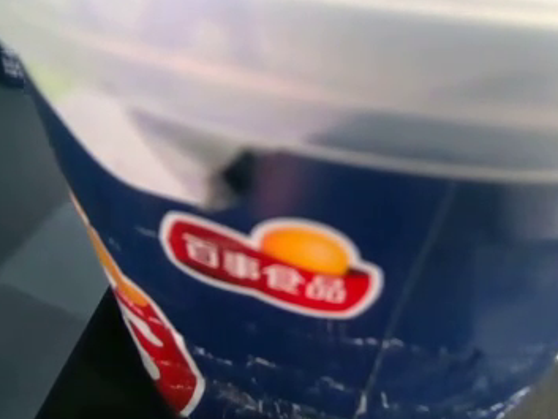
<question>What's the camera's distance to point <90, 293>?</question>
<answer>29.3 centimetres</answer>
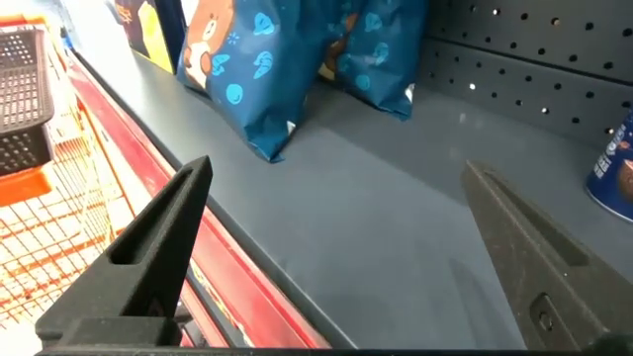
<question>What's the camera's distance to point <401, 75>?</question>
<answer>33.7 centimetres</answer>
